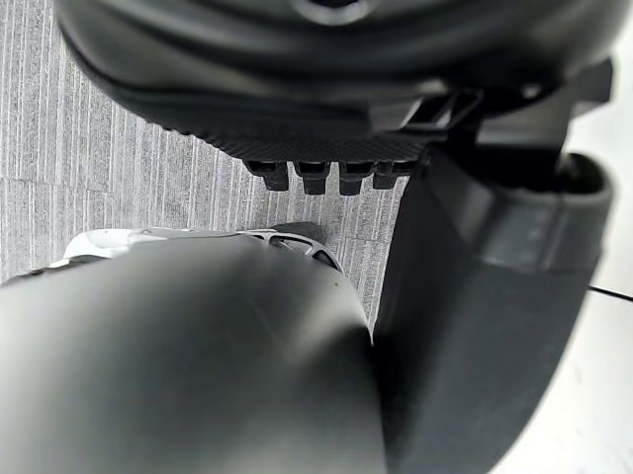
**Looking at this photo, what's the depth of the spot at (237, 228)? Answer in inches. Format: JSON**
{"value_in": 22.9}

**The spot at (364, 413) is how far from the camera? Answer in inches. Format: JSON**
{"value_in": 2.8}

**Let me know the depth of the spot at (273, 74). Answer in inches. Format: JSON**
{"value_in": 1.7}

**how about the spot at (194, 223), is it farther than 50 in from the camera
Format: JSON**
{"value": false}

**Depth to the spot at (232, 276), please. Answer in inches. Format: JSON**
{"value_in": 3.4}

